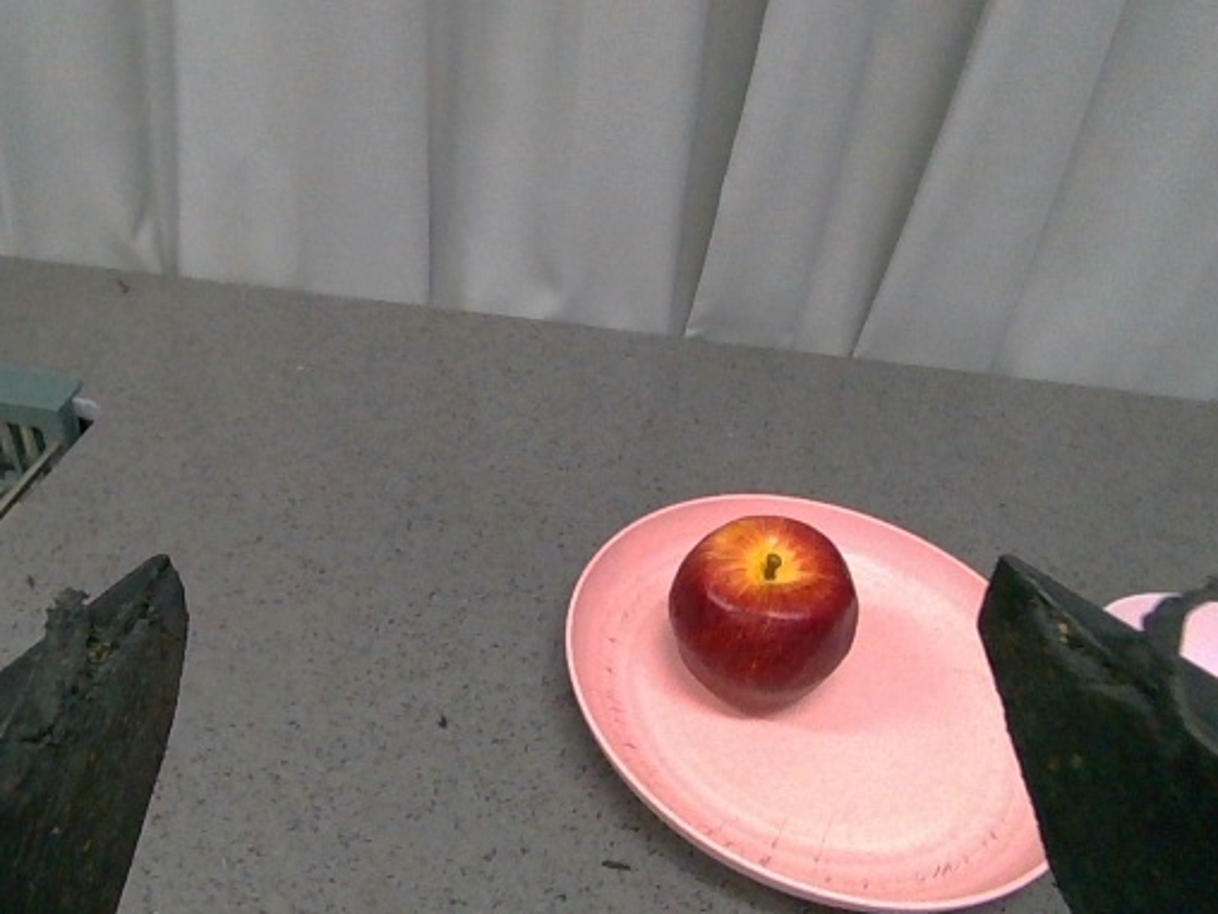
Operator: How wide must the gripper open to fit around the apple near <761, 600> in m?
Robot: approx. 0.084 m
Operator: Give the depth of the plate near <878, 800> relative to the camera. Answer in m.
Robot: approx. 0.399 m
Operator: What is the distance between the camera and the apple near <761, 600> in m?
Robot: approx. 0.400 m
